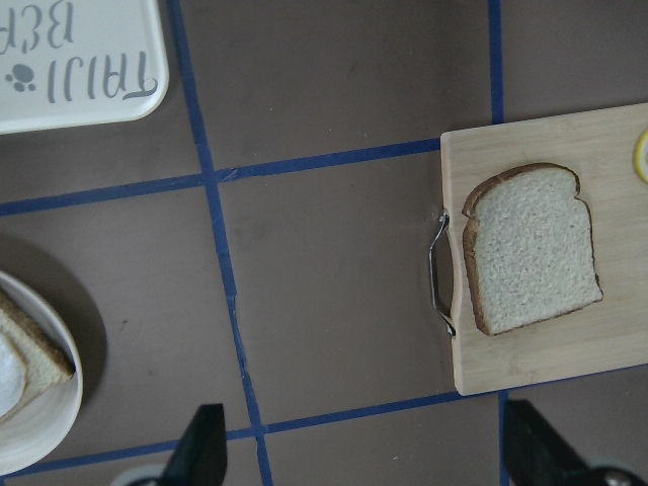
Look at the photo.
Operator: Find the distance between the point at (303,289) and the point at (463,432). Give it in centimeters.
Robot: 21.9
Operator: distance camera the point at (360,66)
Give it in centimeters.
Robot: 36.0
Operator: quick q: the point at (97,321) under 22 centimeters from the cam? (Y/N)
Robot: N.
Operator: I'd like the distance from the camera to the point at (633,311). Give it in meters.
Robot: 0.424
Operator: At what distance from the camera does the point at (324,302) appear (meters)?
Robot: 0.411
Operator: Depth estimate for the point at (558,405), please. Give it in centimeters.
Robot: 46.0
